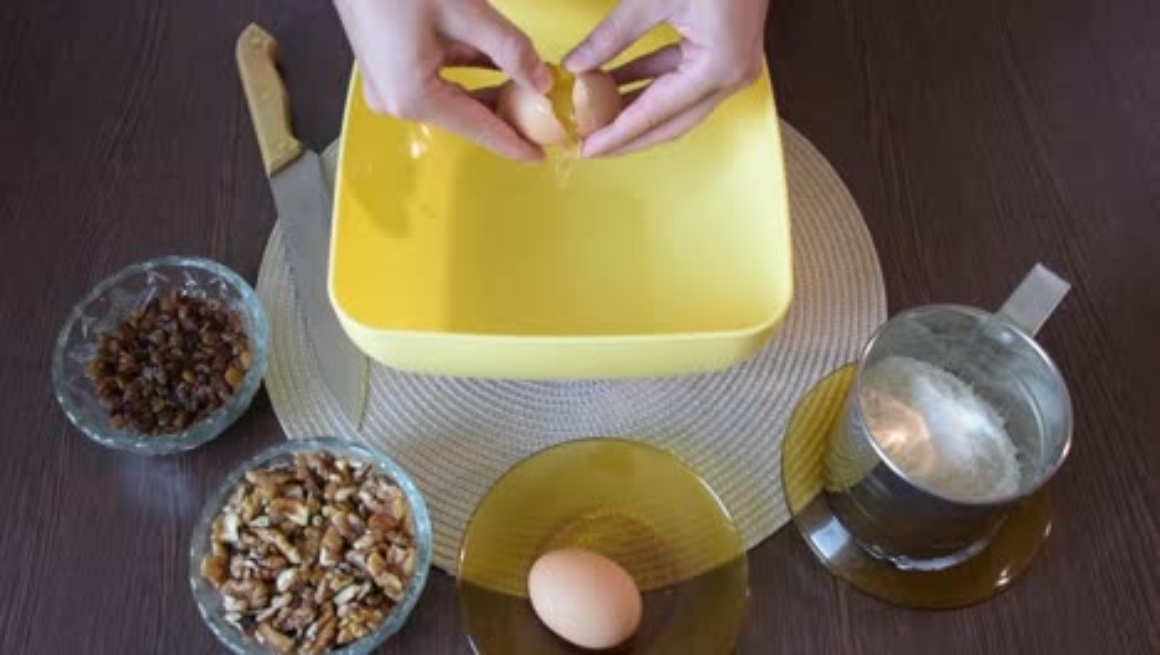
the brown egg near x=561, y=107 grip opening	0.04 metres
true width of the round woven placemat	0.35 metres
gripper opening for the knife wooden handle	0.03 metres
the knife span across	0.03 metres
Euclidean the round woven placemat near x=610, y=408–the glass bowl rim near x=209, y=420	0.23 metres
real distance the knife wooden handle near x=266, y=98 to the knife near x=303, y=219	0.09 metres
the round woven placemat z distance from camera	0.88 metres
